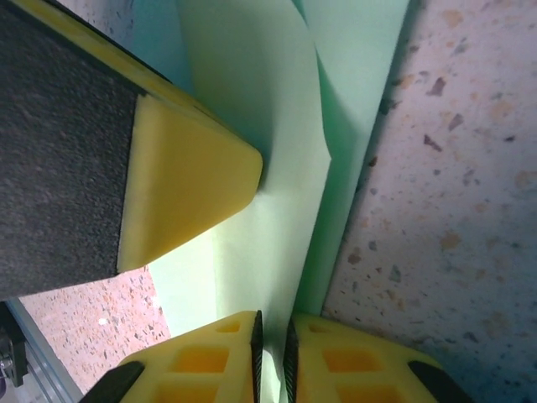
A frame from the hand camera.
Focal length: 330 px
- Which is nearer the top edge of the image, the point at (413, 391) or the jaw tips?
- the jaw tips
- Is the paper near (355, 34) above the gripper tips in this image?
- yes
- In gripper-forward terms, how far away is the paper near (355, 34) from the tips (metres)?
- 0.007 metres
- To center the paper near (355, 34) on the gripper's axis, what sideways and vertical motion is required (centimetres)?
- right by 1.6 centimetres, then up by 7.4 centimetres
